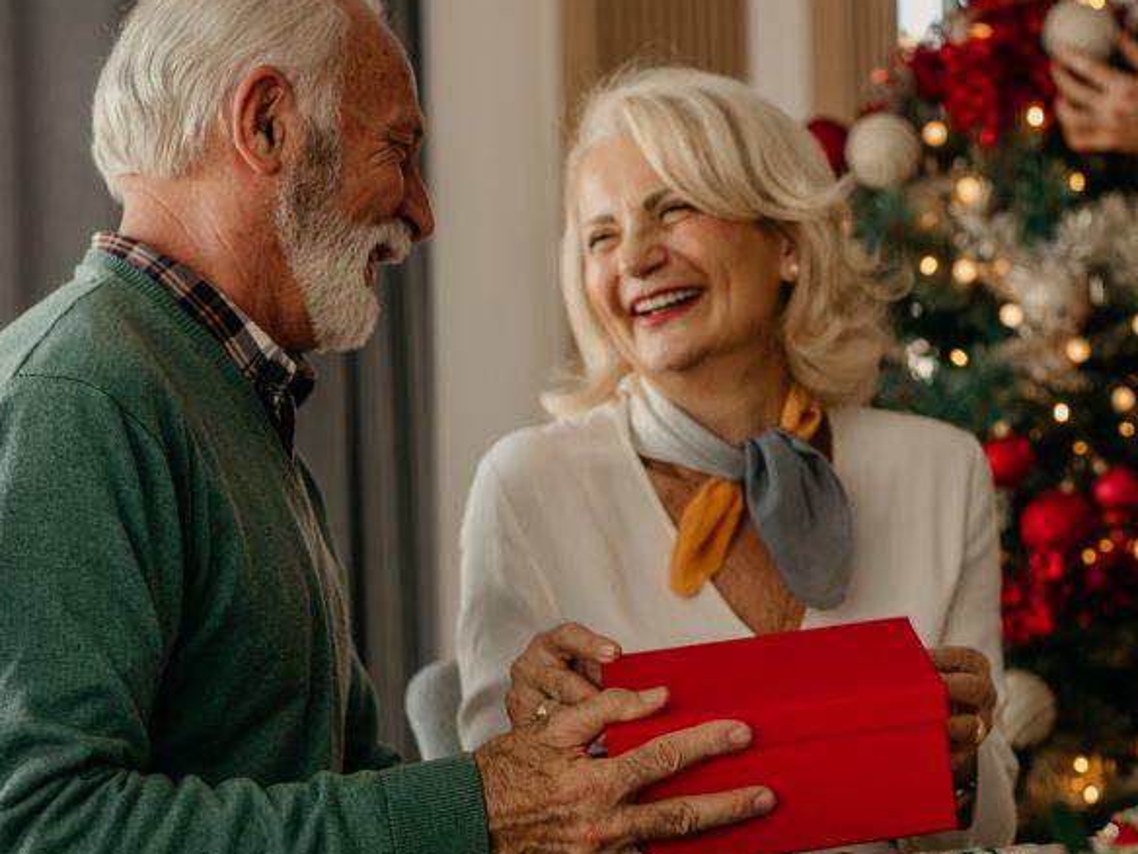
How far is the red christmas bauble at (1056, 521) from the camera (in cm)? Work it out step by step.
Opposite edges: (1019, 520), (1094, 520)
True span ≈ 11.9 cm
Span in the image = 1094 − 1019 = 75 px
Focal length ≈ 2220 px
Distance from the camera = focal length × true span / span in the image = 2220 × 11.9 / 75 = 352.2 cm
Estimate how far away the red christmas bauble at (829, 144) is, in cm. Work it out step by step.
Opposite edges: (813, 116), (847, 172)
True span ≈ 11.0 cm
Span in the image = √((847 − 813)² + (172 − 116)²) = 66 px
Distance from the camera = focal length × true span / span in the image = 2220 × 11.0 / 66 = 370.0 cm
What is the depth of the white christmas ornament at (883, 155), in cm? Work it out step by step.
Opposite edges: (882, 110), (882, 191)
True span ≈ 13.2 cm
Span in the image = 191 − 110 = 81 px
Distance from the camera = focal length × true span / span in the image = 2220 × 13.2 / 81 = 361.8 cm
